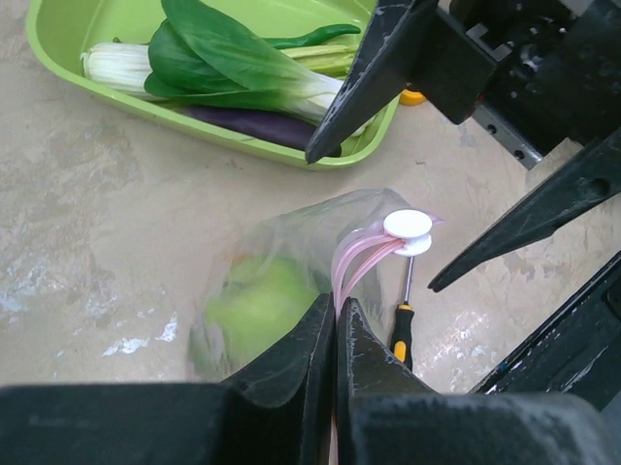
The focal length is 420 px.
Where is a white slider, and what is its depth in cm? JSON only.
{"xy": [408, 223], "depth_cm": 13.7}
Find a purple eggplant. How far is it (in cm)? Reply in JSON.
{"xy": [271, 126], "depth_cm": 44.7}
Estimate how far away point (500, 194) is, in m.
0.554
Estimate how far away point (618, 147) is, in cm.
14.7
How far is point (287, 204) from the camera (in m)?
0.479
